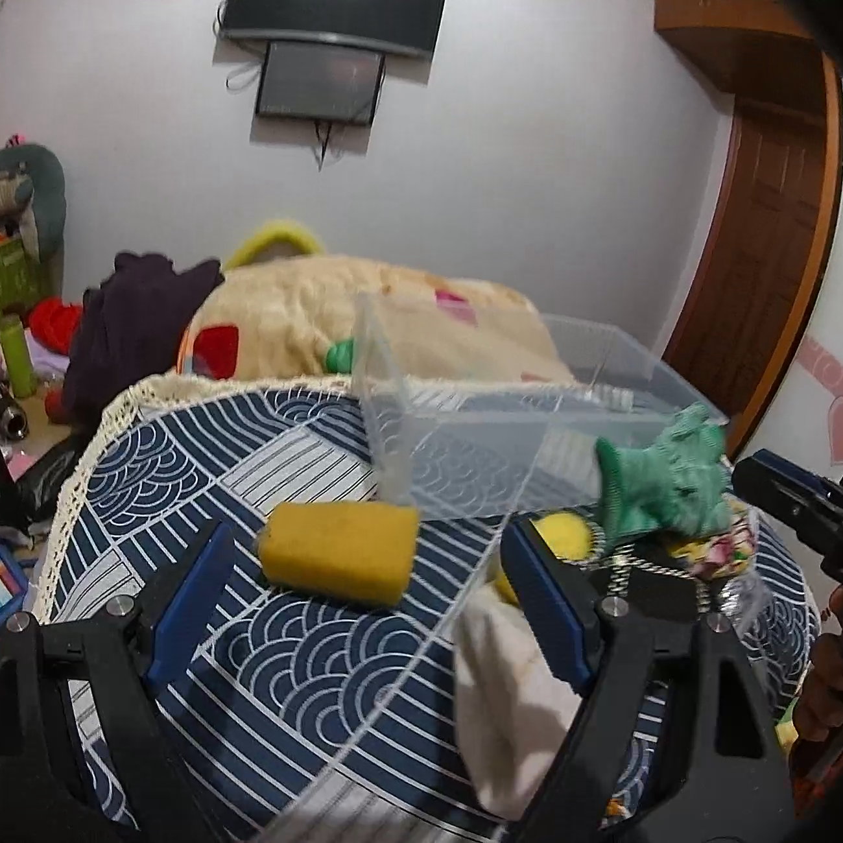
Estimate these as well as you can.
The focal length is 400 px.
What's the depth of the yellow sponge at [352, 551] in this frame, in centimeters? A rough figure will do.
I'd estimate 16 centimeters.
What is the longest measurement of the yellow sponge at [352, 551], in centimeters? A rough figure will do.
That's around 6 centimeters.
